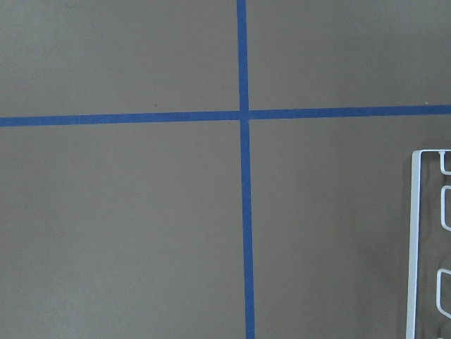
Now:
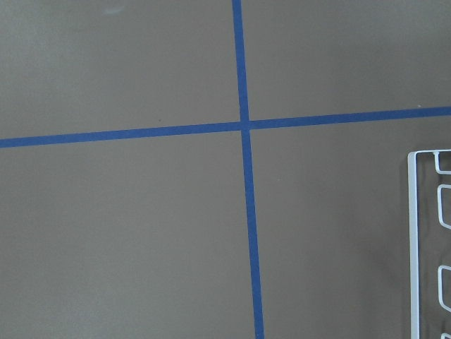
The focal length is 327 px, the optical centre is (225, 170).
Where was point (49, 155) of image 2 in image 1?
[39, 137]
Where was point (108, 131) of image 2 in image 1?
[101, 115]
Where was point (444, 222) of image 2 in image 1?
[446, 224]
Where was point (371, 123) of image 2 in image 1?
[376, 119]
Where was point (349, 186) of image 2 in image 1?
[349, 182]
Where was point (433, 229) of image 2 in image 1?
[434, 231]
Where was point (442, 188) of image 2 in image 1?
[446, 190]
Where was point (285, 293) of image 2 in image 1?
[278, 290]
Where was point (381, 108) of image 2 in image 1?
[387, 103]
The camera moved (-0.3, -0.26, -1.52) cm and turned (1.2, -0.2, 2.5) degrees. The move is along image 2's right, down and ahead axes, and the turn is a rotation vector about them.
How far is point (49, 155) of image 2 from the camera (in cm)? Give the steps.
In image 1: (39, 137)
Lens distortion: small
With the camera's turn undone = (39, 137) rotated by (-1.2, 0.2, -2.5) degrees = (40, 152)
Shift in x = 40 - 49 = -9 px, too small to triangulate
Depth ~ 38.9 cm
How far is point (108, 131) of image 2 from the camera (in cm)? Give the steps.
In image 1: (101, 115)
Lens distortion: small
With the camera's turn undone = (101, 115) rotated by (-1.2, 0.2, -2.5) degrees = (101, 127)
Shift in x = 101 - 108 = -7 px, too small to triangulate
Depth ~ 38.7 cm
